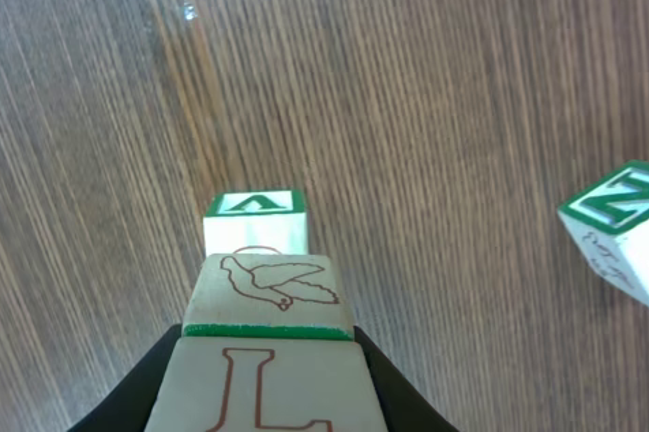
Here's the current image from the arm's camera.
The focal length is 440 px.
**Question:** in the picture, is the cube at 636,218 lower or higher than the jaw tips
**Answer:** higher

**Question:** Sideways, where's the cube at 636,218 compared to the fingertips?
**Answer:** 0.106 m right

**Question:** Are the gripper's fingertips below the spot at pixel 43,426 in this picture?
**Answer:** no

